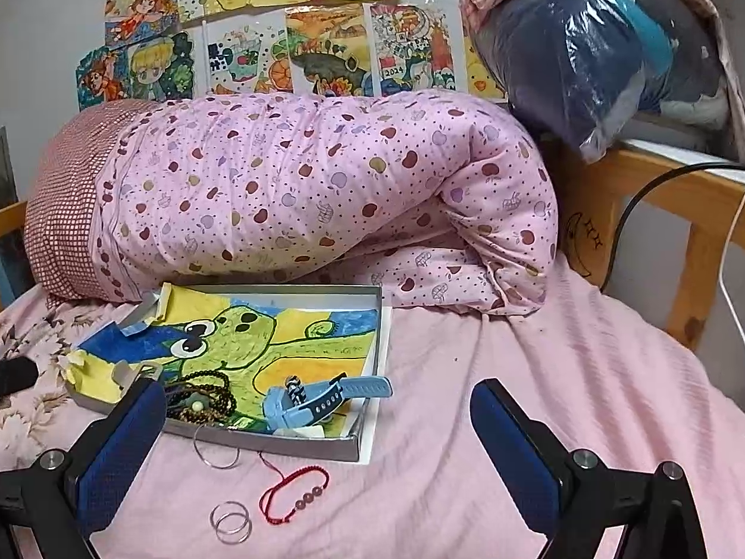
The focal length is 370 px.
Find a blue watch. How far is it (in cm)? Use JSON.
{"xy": [296, 406], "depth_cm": 29.3}
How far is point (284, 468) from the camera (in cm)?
27.6
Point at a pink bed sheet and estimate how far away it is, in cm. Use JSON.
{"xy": [418, 540], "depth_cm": 19.1}
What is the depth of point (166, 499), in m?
0.246
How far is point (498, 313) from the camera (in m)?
0.402
